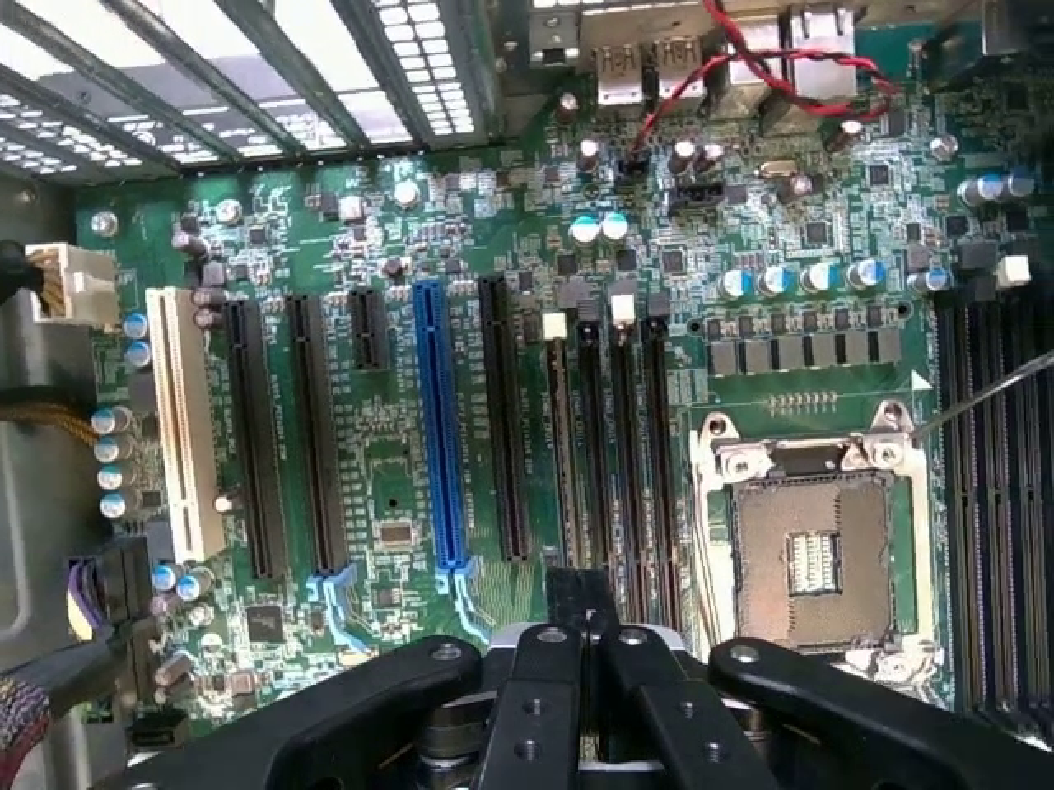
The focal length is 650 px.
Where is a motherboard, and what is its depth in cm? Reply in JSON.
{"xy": [419, 382], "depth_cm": 20.6}
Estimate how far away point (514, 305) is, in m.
0.209
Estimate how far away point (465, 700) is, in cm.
9.9
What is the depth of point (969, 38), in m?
0.184
